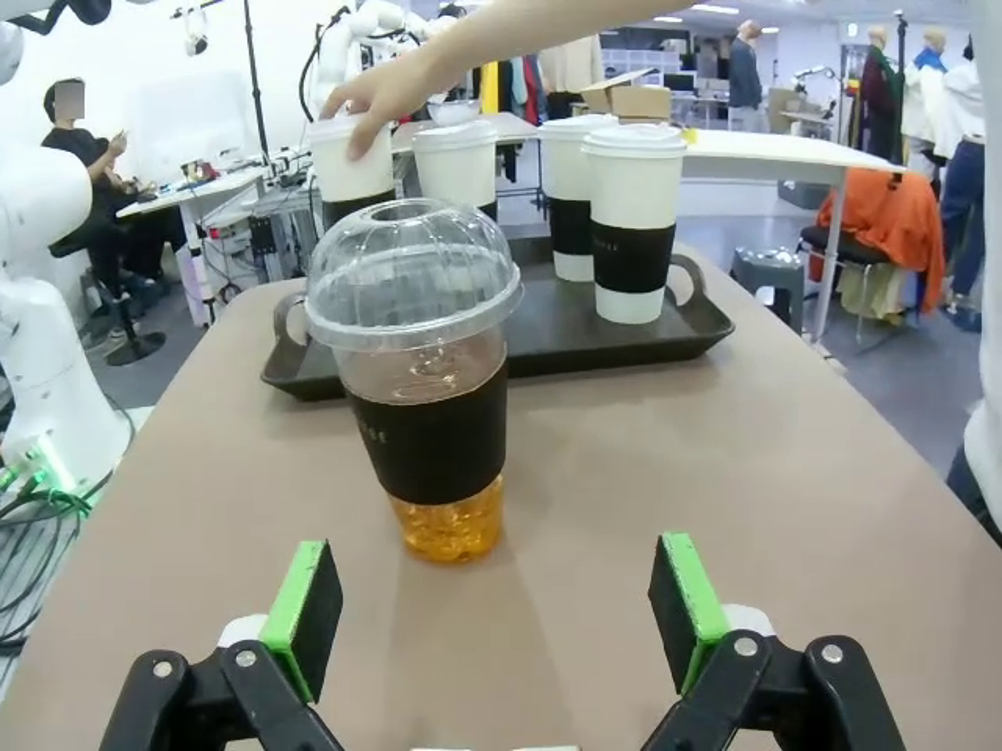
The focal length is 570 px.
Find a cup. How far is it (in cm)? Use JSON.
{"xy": [634, 160], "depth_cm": 41.3}
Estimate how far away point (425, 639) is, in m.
0.249
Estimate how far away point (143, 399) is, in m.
2.192
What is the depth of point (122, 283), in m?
2.470
